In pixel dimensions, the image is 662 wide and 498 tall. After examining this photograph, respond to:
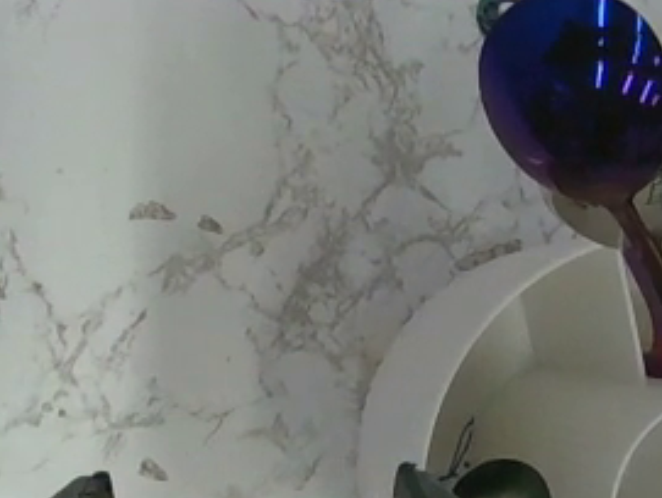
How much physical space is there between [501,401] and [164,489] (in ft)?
0.408

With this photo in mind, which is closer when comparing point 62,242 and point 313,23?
point 62,242

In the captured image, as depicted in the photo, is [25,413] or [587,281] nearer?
[587,281]

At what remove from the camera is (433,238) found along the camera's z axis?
36.3 cm

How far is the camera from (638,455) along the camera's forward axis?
0.267 meters

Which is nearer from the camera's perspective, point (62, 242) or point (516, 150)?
point (516, 150)

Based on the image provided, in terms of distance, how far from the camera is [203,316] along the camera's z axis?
342mm

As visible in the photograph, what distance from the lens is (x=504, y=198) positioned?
1.214 feet

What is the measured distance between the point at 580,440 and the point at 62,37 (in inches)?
8.50

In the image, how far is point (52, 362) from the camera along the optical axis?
1.077ft

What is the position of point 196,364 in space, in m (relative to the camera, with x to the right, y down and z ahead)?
(-0.048, 0.042, 0.340)

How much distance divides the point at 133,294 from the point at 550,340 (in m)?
0.145

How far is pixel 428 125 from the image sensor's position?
14.35 inches

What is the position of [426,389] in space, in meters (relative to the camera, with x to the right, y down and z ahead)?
(0.027, 0.041, 0.277)

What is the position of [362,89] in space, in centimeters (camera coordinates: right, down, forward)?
(1.1, -5.7, 35.9)

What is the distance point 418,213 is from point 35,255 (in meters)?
0.139

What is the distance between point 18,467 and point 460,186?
19.0 centimetres

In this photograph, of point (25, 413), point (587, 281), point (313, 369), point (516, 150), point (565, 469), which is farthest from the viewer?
point (313, 369)

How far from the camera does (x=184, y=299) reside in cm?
34.0

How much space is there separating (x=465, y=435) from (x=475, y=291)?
6.6cm

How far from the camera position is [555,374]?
0.319 metres

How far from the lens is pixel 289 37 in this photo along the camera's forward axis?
1.161 feet

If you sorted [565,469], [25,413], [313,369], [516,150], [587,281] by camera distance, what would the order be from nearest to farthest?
[516,150] → [565,469] → [587,281] → [25,413] → [313,369]
